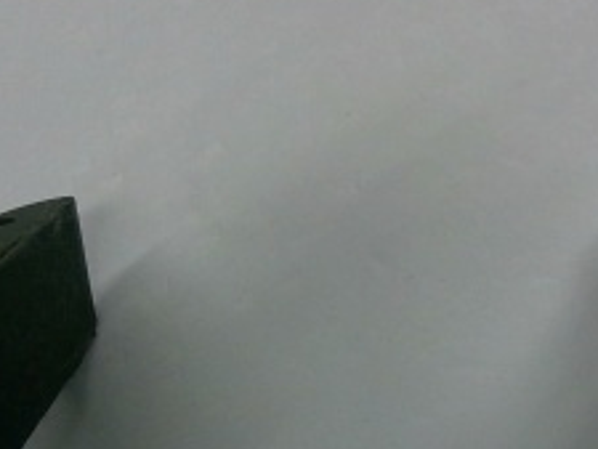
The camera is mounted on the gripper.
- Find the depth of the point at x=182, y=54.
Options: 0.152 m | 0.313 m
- 0.152 m
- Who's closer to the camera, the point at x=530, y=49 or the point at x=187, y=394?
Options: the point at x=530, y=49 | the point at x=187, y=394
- the point at x=187, y=394
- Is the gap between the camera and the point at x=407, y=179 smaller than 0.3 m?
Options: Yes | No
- Yes
